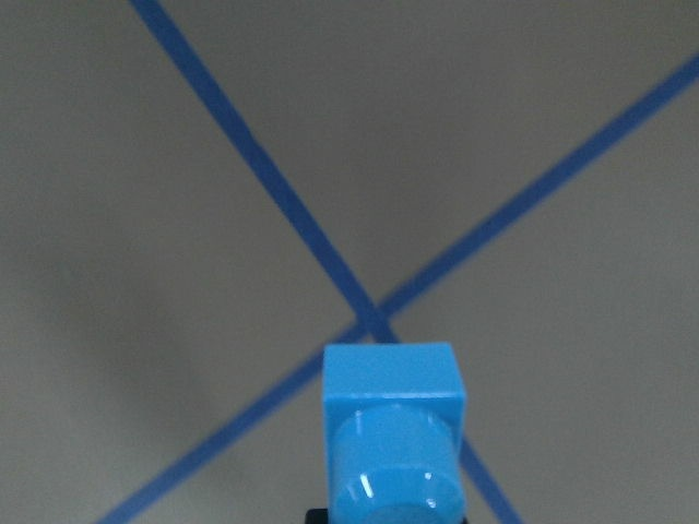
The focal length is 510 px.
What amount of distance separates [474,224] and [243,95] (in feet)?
0.379

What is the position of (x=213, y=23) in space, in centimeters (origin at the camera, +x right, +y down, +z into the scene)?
(-5.5, -9.7, 20.3)

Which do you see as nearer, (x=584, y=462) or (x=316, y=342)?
(x=316, y=342)

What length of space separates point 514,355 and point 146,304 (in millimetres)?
174

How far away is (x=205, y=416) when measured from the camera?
23.9 cm

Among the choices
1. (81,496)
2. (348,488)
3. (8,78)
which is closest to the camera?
(348,488)

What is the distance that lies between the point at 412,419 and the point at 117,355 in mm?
163

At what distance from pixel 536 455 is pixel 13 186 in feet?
0.897

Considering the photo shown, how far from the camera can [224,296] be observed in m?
0.228

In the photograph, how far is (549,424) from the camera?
25.7 cm

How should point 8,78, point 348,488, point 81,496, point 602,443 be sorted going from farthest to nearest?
point 602,443
point 81,496
point 8,78
point 348,488

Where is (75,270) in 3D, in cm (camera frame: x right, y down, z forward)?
(-11.8, 0.2, 21.9)

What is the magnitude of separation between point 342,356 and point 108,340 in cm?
14.0

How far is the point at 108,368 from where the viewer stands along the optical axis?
9.05 inches

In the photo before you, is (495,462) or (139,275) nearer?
(139,275)

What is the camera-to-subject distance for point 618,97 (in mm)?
225

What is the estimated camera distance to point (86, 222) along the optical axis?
0.706ft

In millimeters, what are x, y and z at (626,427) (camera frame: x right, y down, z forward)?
(143, 84, 262)

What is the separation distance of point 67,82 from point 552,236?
218mm

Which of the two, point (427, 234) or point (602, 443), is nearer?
point (427, 234)

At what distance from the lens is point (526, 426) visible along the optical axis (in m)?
0.256

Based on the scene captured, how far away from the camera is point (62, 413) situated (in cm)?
23.2

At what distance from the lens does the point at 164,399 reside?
0.236m
